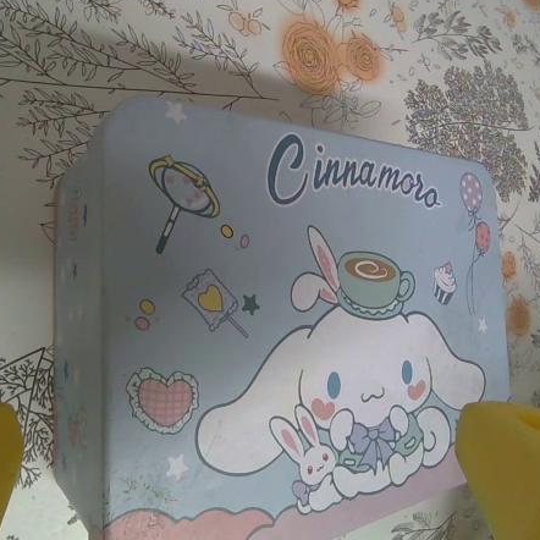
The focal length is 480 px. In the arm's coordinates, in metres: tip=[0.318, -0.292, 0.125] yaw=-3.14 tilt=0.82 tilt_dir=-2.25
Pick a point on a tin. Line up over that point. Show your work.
Tin: pixel (280, 320)
Where the gripper would land: (182, 399)
Offset right in the picture ≈ 0.031 m
Offset up in the picture ≈ 0.019 m
Picture right, in the arm's axes = (cos(yaw), sin(yaw)) = (cos(-3.14), sin(-3.14)) = (-1.000, -0.002)
Picture up, in the arm's axes = (-sin(yaw), cos(yaw)) = (0.002, -1.000)
Move = offset right * picture right + offset up * picture up = 0.031 * (-1.000, -0.002) + 0.019 * (0.002, -1.000) = (-0.031, -0.019) m
Target = tip + move = (0.318, -0.292) + (-0.031, -0.019) = (0.287, -0.311) m
Length of the move = sqrt((-0.031)^2 + (-0.019)^2) = 0.036 m
Lined up to begin with (within 0.02 m)? 0.036 >= 0.02, so no
